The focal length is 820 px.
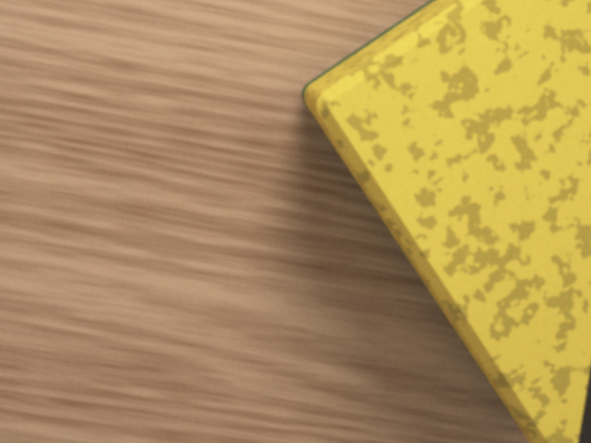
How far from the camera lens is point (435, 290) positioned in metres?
0.151

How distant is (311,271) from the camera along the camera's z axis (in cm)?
18.7

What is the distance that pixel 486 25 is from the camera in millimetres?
140

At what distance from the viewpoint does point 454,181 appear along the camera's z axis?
145 millimetres

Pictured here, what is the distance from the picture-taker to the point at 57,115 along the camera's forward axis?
17.6cm

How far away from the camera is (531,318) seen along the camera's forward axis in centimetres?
15.1

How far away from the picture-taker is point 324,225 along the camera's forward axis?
18.5 cm

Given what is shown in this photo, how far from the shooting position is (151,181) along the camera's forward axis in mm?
181

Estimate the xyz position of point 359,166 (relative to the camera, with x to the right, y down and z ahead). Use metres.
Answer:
(0.011, -0.010, 0.145)
